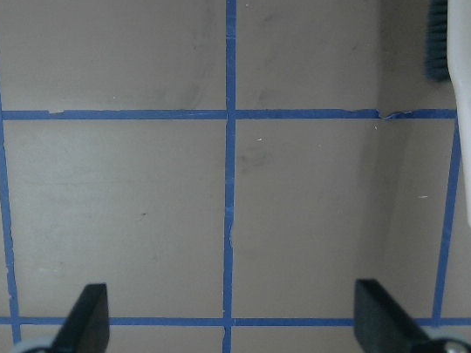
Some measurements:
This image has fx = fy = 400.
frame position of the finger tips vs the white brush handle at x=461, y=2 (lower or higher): lower
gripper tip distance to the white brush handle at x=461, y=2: 0.338 m
